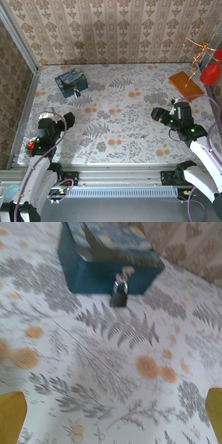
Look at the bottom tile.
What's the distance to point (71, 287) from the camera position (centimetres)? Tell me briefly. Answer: Roughly 30.3 centimeters from the viewpoint.
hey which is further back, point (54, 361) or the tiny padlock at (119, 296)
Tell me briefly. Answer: The tiny padlock at (119, 296).
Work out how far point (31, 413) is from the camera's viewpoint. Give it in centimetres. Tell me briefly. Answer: Its depth is about 19.1 centimeters.
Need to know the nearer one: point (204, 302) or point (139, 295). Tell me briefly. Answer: Point (139, 295) is nearer.
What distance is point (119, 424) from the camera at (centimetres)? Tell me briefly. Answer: Point (119, 424) sits about 22.0 centimeters away.
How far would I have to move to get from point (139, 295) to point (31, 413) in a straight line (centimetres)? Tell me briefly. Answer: 29.2 centimeters or so.
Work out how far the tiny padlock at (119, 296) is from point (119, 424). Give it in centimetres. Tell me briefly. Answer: About 20.2 centimeters apart.
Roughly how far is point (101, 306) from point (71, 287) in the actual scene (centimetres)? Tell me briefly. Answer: It's about 6.1 centimeters.
